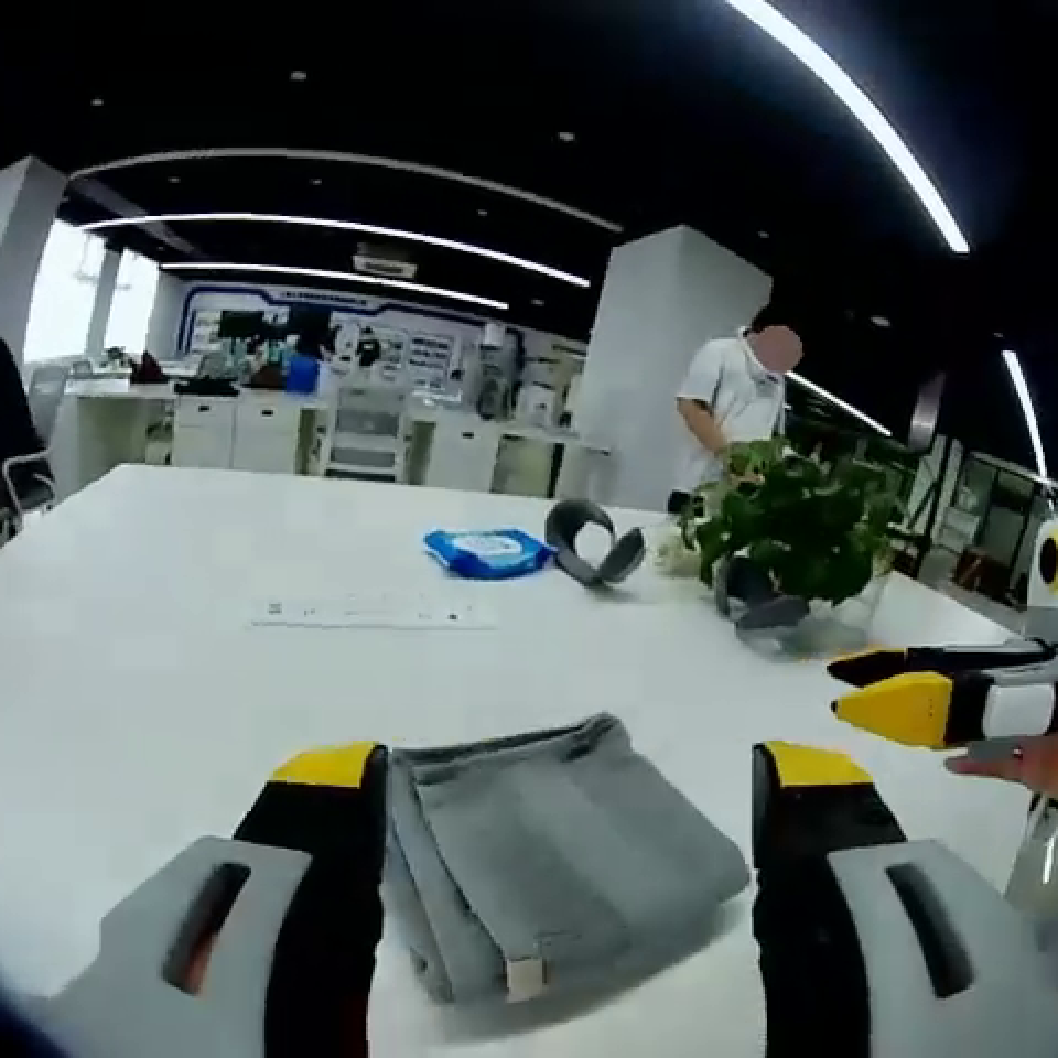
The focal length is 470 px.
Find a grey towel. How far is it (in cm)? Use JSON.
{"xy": [547, 865], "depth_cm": 20.1}
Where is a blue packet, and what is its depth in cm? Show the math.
Location: (499, 552)
Edge pixels: (430, 554), (552, 554)
Apparent span = 552 - 430 = 122 px
Actual span ~ 18.6 cm
Distance from the camera = focal length * actual span / apparent span = 470 * 18.6 / 122 = 71.7 cm
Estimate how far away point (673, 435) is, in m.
3.36
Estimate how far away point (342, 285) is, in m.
4.92
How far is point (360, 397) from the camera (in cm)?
246.2
